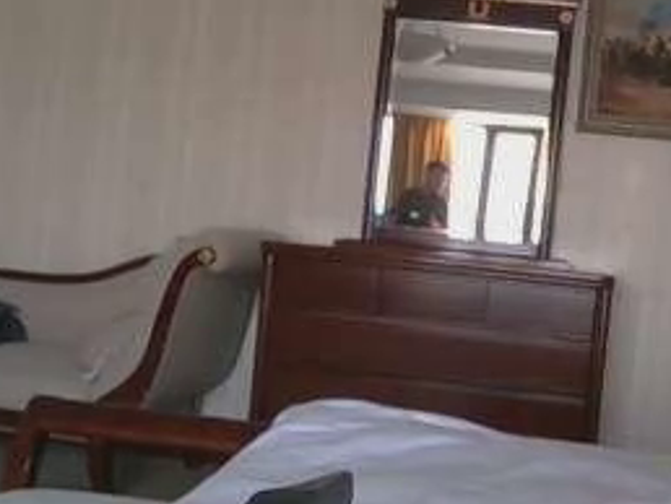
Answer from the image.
Depth check: which is nearer the camera, pixel 409,487 or pixel 440,27? pixel 409,487
Okay, pixel 214,188 versus pixel 607,479: which one's closer to the camera? pixel 607,479
What's the depth to pixel 586,440? approx. 3.13 m
Is pixel 573,190 less than 6 m out from the lens? Return a boolean. true
